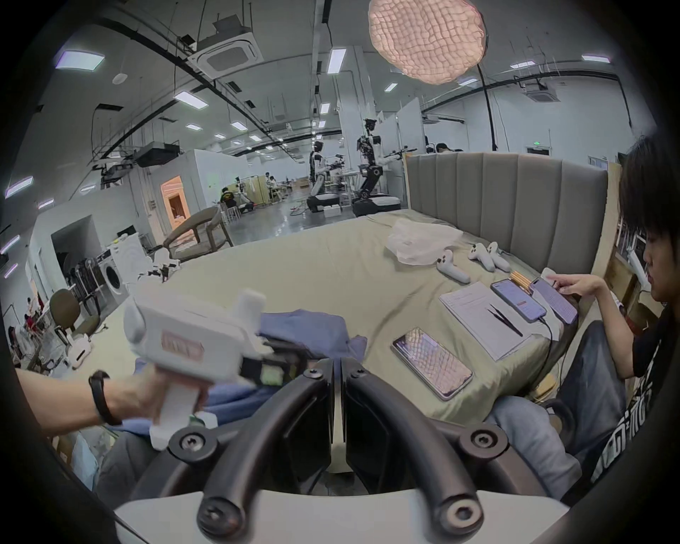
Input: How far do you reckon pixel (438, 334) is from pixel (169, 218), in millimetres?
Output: about 8623 millimetres
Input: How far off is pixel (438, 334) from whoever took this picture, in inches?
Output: about 14.0 inches
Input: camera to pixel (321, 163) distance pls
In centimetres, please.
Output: about 379.2 centimetres
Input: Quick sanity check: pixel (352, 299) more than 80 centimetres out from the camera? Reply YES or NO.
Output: NO
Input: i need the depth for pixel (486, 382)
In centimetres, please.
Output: about 23.6 centimetres
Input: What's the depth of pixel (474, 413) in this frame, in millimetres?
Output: about 226 millimetres
